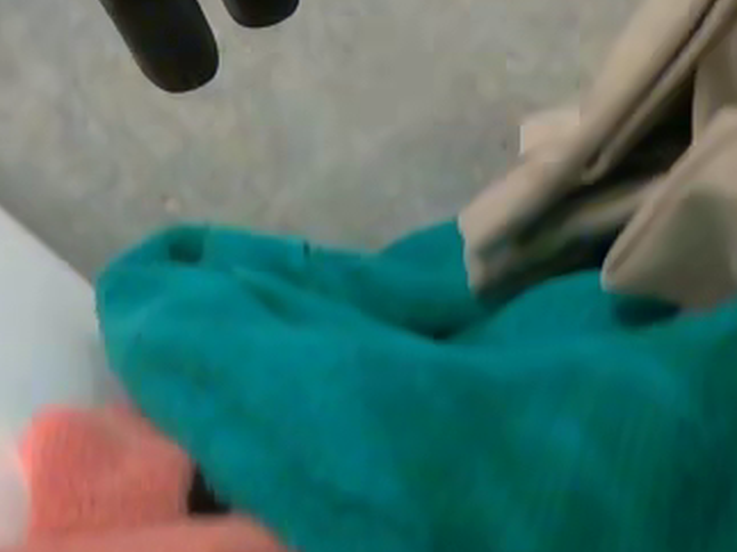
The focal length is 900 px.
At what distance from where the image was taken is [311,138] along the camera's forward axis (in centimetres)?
48.1

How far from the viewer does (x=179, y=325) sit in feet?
1.020

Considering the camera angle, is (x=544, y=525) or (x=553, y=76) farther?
(x=553, y=76)

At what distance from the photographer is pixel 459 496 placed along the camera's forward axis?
0.213 meters

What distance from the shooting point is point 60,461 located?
25.9 centimetres

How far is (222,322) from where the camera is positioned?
1.009 ft

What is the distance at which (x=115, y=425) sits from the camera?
279 mm

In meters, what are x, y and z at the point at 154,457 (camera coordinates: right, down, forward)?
(-0.058, 0.050, 0.262)

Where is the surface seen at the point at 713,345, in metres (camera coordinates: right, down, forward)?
(0.078, 0.016, 0.195)

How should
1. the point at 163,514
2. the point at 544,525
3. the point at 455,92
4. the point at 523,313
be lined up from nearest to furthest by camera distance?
the point at 544,525 → the point at 163,514 → the point at 523,313 → the point at 455,92

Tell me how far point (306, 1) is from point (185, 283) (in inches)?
7.74

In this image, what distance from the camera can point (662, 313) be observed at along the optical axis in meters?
0.277

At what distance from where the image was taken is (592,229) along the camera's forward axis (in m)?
0.321

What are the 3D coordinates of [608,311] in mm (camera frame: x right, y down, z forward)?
(80, 12, 292)

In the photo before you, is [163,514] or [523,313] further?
[523,313]

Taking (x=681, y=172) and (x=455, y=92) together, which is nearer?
(x=681, y=172)

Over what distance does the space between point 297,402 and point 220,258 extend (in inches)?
5.50

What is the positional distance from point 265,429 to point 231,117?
26.0 centimetres

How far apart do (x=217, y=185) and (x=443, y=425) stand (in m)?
0.281

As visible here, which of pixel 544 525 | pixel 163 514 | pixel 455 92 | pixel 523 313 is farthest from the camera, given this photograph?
pixel 455 92

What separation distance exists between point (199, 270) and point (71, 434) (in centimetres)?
10.3

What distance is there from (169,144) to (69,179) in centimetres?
5.2

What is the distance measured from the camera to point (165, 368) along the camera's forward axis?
0.972 ft
